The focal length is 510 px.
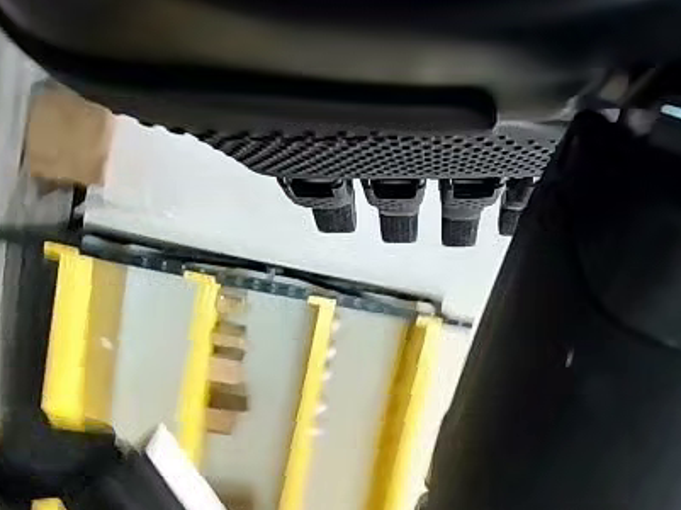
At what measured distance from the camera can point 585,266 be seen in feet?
0.184

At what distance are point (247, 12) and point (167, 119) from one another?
0.023m

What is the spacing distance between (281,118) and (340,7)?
17 mm

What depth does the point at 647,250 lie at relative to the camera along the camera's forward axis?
50 millimetres

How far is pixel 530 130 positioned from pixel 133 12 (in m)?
0.042

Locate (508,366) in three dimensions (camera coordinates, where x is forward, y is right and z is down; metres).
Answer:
(0.065, 0.022, 0.015)

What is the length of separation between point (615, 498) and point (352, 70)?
0.060 m

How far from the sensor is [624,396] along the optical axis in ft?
0.182

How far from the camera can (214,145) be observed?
8.1 cm

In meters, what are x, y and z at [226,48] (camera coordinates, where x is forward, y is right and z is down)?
(0.054, -0.011, -0.020)

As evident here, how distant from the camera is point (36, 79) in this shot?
1518 millimetres

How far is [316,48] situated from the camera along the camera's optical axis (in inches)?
2.05

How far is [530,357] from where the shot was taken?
0.205 ft

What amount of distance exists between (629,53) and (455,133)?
20 mm

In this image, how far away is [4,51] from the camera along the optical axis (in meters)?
1.399

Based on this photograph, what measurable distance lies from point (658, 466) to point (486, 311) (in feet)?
0.098

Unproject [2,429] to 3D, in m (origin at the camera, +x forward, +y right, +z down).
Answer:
(0.290, -0.166, 0.088)

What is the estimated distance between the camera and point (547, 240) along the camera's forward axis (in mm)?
61
